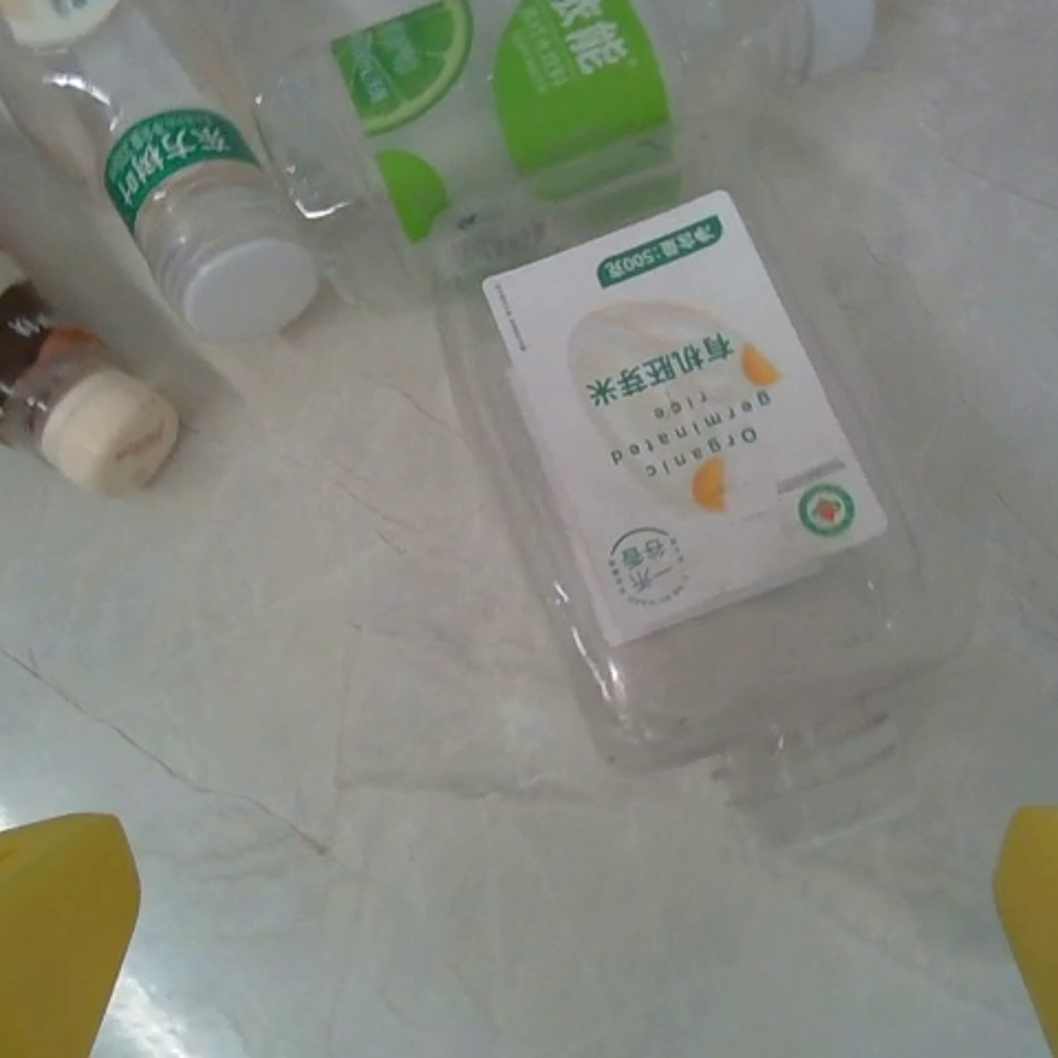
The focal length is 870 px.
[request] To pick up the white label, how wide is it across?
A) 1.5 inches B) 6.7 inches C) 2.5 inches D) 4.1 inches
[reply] C) 2.5 inches
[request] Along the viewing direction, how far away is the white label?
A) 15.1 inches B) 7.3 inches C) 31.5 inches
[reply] B) 7.3 inches
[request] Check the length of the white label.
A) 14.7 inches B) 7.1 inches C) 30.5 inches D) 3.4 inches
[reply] D) 3.4 inches
